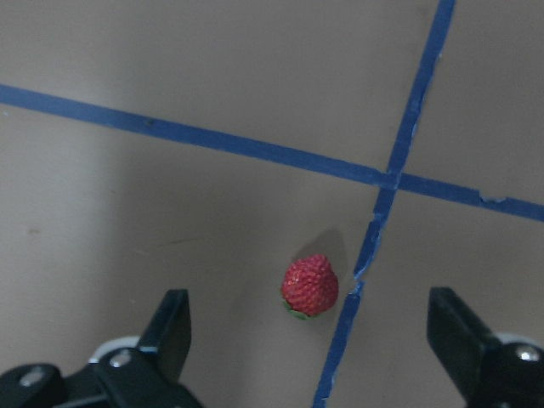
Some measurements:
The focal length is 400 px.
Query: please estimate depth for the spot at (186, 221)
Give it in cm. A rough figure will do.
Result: 23 centimetres.
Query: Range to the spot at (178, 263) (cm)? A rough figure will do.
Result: 23 centimetres.
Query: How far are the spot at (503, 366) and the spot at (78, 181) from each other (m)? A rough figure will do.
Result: 0.21 metres.
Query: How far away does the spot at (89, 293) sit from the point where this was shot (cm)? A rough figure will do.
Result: 23 centimetres.
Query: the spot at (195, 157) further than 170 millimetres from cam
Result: Yep.
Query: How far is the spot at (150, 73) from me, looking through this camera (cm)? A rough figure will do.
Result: 21 centimetres.
